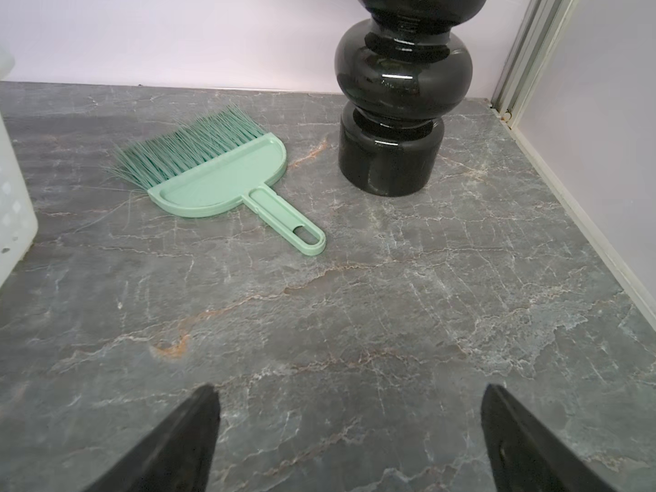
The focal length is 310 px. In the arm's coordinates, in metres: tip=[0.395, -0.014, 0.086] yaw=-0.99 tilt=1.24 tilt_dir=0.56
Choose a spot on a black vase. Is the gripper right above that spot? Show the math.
Black vase: at (401, 85)
Going straight down, the gripper lands at: (342, 458)
Offset right in the picture ≈ 0.033 m
Offset up in the picture ≈ 0.179 m
Picture right, in the arm's axes = (cos(yaw), sin(yaw)) = (cos(-0.99), sin(-0.99)) = (0.549, -0.836)
Picture up, in the arm's axes = (-sin(yaw), cos(yaw)) = (0.836, 0.549)
Move = offset right × picture right + offset up × picture up = 0.033 × (0.549, -0.836) + 0.179 × (0.836, 0.549) = (0.168, 0.071) m
Goal = tip + move = (0.395, -0.014) + (0.168, 0.071) = (0.563, 0.057) m
Length of the move = √(0.168² + 0.071²) = 0.182 m
Lined up (within 0.02 m)? 0.182 ≥ 0.02, so no
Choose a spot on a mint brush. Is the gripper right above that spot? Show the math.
Mint brush: at (217, 183)
Going straight down, the gripper lands at: (342, 458)
Offset right in the picture ≈ -0.109 m
Offset up in the picture ≈ 0.177 m
Picture right, in the arm's axes = (cos(yaw), sin(yaw)) = (cos(-0.99), sin(-0.99)) = (0.549, -0.836)
Picture up, in the arm's axes = (-sin(yaw), cos(yaw)) = (0.836, 0.549)
Move = offset right × picture right + offset up × picture up = -0.109 × (0.549, -0.836) + 0.177 × (0.836, 0.549) = (0.088, 0.188) m
Goal = tip + move = (0.395, -0.014) + (0.088, 0.188) = (0.483, 0.174) m
Length of the move = √(0.088² + 0.188²) = 0.208 m
Lined up (within 0.02 m)? 0.208 ≥ 0.02, so no
